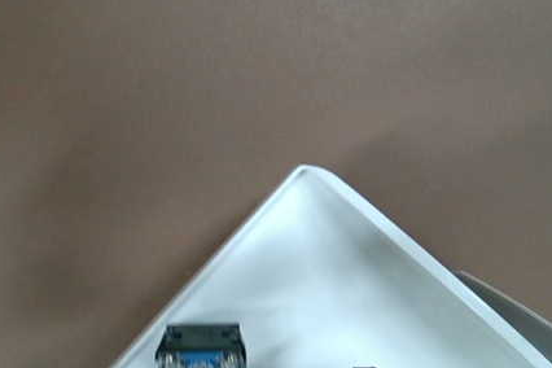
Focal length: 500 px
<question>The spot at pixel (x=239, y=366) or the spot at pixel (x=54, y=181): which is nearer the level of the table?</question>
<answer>It's the spot at pixel (x=54, y=181).</answer>
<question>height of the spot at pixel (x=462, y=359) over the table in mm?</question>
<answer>It's 78 millimeters up.</answer>
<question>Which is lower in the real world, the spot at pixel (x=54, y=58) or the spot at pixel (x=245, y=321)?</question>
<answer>The spot at pixel (x=54, y=58) is lower.</answer>
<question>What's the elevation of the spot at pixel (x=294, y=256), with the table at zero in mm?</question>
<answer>Its height is 72 millimeters.</answer>
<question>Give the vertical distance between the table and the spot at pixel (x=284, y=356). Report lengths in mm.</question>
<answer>It's 75 millimeters up.</answer>
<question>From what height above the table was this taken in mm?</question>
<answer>It's 290 millimeters up.</answer>
